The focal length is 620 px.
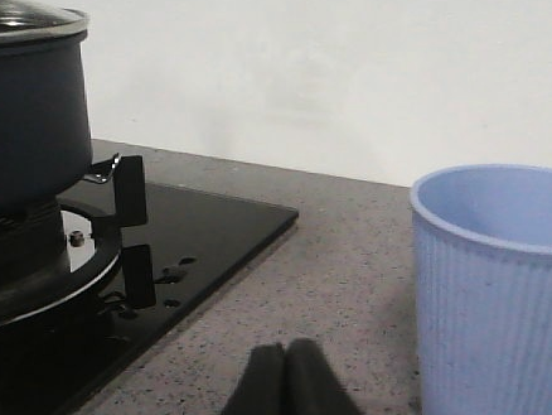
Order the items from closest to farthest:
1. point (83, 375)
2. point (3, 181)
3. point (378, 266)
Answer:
point (83, 375) → point (3, 181) → point (378, 266)

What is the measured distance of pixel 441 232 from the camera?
0.202 meters

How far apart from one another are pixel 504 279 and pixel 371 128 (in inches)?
13.93

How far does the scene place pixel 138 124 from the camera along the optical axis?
2.081 ft

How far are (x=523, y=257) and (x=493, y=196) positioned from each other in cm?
7.7

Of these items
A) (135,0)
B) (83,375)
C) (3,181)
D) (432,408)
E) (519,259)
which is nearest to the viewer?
(519,259)

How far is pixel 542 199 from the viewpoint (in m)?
0.250

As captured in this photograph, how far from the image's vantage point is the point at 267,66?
0.553 metres

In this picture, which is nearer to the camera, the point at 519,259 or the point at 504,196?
the point at 519,259

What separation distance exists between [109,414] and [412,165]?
342 millimetres

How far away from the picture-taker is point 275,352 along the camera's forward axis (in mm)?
107

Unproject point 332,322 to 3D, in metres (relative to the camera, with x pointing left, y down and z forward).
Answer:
(-0.031, 0.064, 0.341)

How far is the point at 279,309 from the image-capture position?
35.3 centimetres

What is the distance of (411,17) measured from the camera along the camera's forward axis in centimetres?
48.9

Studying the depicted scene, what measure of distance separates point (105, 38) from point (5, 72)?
327 mm

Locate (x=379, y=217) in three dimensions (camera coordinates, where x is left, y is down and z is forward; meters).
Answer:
(-0.080, 0.008, 0.472)

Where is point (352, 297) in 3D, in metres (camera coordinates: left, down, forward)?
(-0.046, 0.053, 0.366)

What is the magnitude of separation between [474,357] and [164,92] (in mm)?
464

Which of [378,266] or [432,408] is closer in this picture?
[432,408]

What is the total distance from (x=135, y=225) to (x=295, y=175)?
18.5 centimetres

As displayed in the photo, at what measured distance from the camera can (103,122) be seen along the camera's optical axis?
2.136 feet

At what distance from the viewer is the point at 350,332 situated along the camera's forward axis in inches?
13.05

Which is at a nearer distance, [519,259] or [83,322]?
[519,259]
